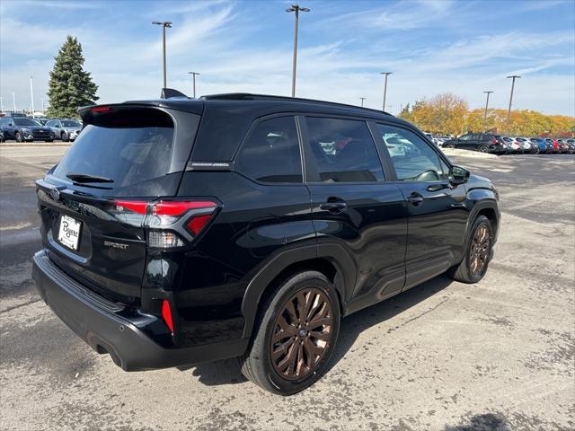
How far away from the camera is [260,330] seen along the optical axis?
2.56 metres

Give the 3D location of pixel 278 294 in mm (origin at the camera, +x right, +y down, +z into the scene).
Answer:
(-51, 476, 2613)

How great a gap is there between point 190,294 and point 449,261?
2.95 meters

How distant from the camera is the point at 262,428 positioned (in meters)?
2.51

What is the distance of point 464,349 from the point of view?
347cm

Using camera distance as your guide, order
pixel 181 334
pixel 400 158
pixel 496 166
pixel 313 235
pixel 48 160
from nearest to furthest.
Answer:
pixel 181 334, pixel 313 235, pixel 400 158, pixel 48 160, pixel 496 166

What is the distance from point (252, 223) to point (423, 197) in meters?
1.93

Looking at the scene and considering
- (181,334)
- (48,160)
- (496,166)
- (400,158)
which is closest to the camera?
(181,334)

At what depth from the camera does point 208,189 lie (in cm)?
229

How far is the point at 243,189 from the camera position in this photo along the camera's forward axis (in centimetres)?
242

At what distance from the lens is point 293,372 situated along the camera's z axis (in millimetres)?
2803

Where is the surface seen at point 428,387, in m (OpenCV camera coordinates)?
(0.95, 1.16, 2.95)

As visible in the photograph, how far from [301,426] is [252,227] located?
1.20 m

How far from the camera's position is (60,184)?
2.78 m

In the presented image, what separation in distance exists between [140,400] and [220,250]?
4.00 ft

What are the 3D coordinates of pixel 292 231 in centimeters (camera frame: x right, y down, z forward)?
(3, 9, 260)

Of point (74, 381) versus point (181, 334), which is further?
point (74, 381)

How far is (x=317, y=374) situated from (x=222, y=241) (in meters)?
1.30

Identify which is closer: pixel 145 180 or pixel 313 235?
pixel 145 180

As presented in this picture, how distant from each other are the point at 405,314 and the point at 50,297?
2960 millimetres

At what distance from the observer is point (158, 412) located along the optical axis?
2.62 m

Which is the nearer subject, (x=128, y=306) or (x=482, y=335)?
(x=128, y=306)

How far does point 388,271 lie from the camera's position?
3447mm
